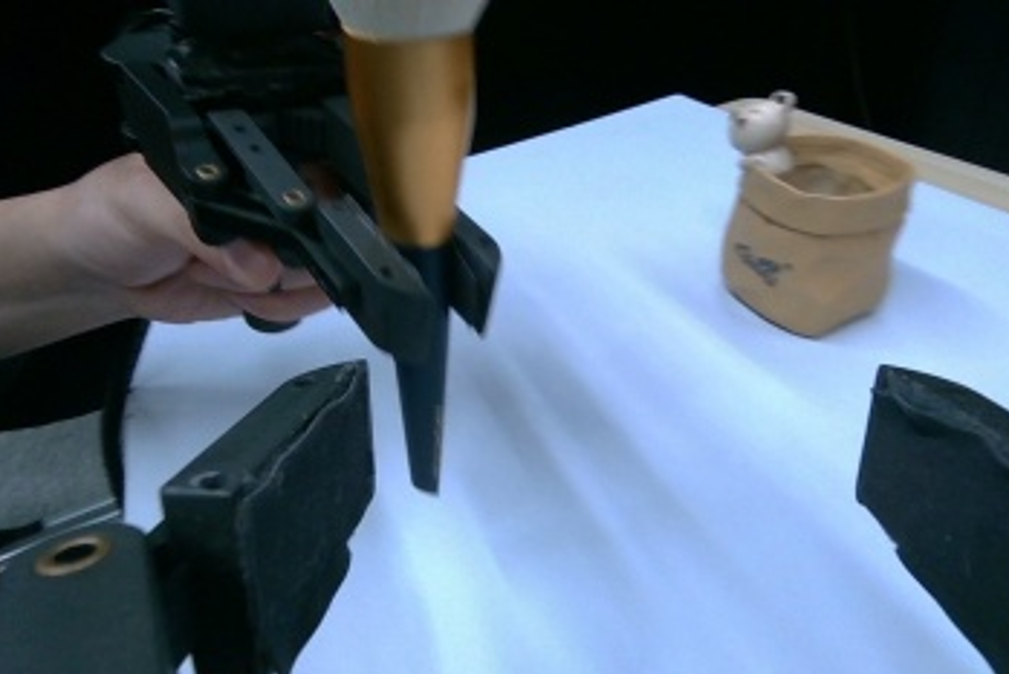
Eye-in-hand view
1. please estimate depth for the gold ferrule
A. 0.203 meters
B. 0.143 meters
B
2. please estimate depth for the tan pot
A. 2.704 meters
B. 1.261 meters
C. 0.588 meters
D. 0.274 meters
D
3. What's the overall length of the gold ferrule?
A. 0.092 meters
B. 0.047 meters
B
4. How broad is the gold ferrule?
0.026 meters
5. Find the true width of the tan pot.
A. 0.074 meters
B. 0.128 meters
A
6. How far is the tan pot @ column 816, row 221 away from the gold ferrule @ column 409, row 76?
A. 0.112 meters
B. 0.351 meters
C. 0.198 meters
C
